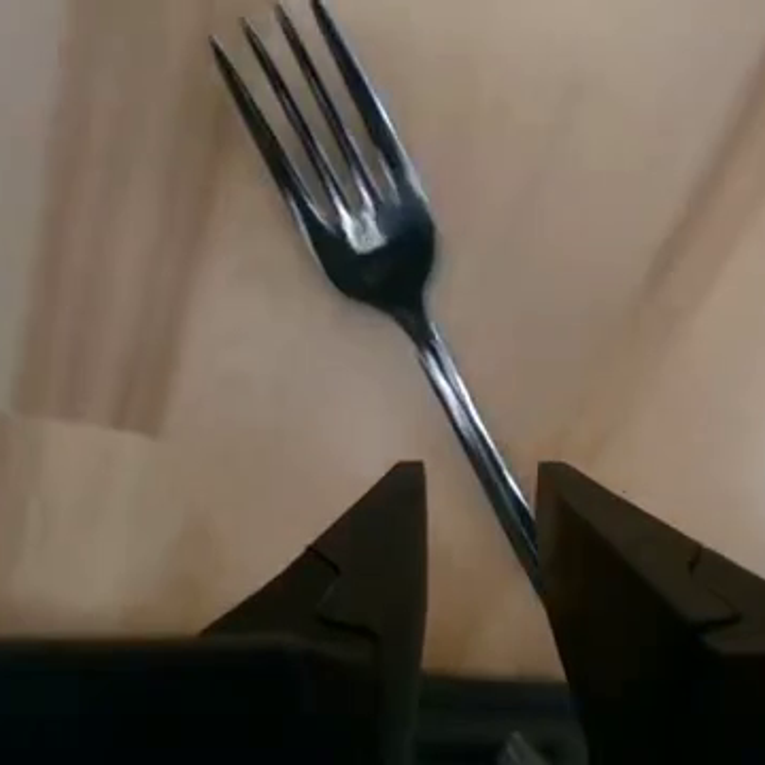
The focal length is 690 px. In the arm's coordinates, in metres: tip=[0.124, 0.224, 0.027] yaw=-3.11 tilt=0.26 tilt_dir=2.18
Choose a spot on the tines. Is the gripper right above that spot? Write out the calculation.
Tines: pixel (341, 139)
Where the gripper would land: (442, 373)
Offset right in the image ≈ -0.019 m
Offset up in the image ≈ 0.048 m
Image right, in the arm's axes = (cos(yaw), sin(yaw)) = (cos(-3.11), sin(-3.11)) = (-1.000, -0.032)
Image up, in the arm's axes = (-sin(yaw), cos(yaw)) = (0.032, -1.000)
Move = offset right × image right + offset up × image up = -0.019 × (-1.000, -0.032) + 0.048 × (0.032, -1.000) = (0.021, -0.047) m
Goal = tip + move = (0.124, 0.224) + (0.021, -0.047) = (0.145, 0.177) m
Distance to move = √(0.021² + (-0.047)²) = 0.051 m
Lined up (within 0.02 m)? 0.051 ≥ 0.02, so no
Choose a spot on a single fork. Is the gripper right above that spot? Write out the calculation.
Single fork: pixel (366, 224)
Where the gripper would land: (442, 373)
Offset right in the image ≈ -0.015 m
Offset up in the image ≈ 0.033 m
Image right, in the arm's axes = (cos(yaw), sin(yaw)) = (cos(-3.11), sin(-3.11)) = (-1.000, -0.032)
Image up, in the arm's axes = (-sin(yaw), cos(yaw)) = (0.032, -1.000)
Move = offset right × image right + offset up × image up = -0.015 × (-1.000, -0.032) + 0.033 × (0.032, -1.000) = (0.016, -0.033) m
Goal = tip + move = (0.124, 0.224) + (0.016, -0.033) = (0.140, 0.191) m
Distance to move = √(0.016² + (-0.033)²) = 0.037 m
Lined up (within 0.02 m)? 0.037 ≥ 0.02, so no
